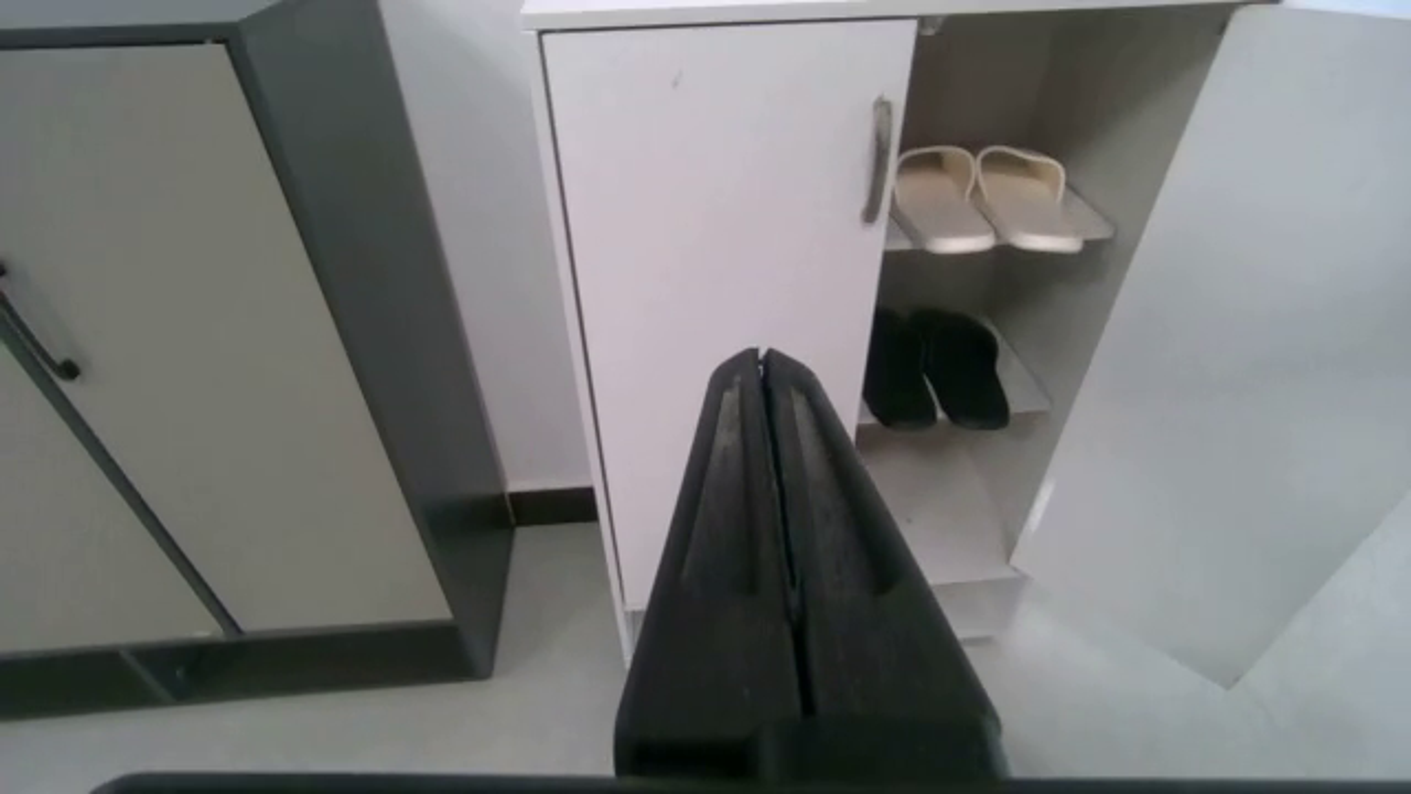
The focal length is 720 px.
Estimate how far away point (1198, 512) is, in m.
0.651
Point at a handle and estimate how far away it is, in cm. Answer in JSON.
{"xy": [60, 367], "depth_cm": 54.4}
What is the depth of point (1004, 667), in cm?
89.3
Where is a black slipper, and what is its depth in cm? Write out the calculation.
Position in the image: (962, 349)
Endpoints: (929, 378), (995, 360)
Apparent size = sqrt((995 - 929)**2 + (378 - 360)**2) = 68 px
Real size ~ 7.7 cm
Depth = focal length * real size / apparent size = 720 * 7.7 / 68 = 81.5 cm
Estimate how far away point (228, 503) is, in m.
0.653
